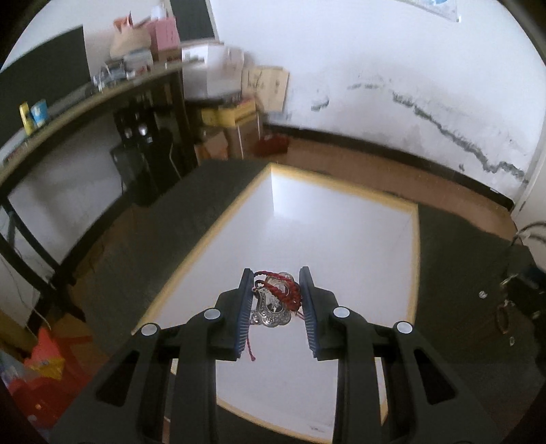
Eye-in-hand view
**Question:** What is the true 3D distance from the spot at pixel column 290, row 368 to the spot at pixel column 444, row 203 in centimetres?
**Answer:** 143.1 cm

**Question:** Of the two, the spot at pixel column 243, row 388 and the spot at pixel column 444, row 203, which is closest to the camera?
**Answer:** The spot at pixel column 243, row 388

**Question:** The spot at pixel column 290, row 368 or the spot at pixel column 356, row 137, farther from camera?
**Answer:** The spot at pixel column 356, row 137

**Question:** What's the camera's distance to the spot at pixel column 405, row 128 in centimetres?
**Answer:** 116.9 cm

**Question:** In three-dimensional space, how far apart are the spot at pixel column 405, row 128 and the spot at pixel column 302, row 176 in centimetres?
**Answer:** 137.3 cm

